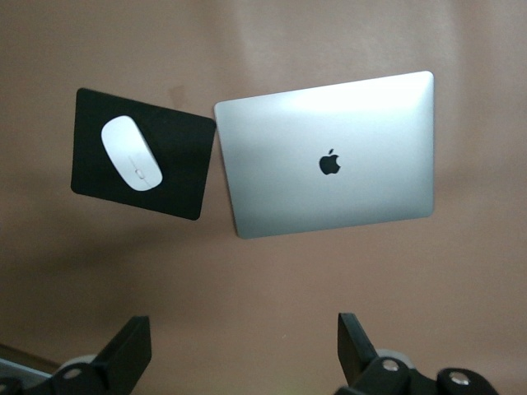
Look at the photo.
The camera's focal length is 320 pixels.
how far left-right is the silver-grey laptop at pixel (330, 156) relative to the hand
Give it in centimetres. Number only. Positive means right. 10.4
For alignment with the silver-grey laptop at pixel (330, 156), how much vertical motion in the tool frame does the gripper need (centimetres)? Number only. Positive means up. 10.0
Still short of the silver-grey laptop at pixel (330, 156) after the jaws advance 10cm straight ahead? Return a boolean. true
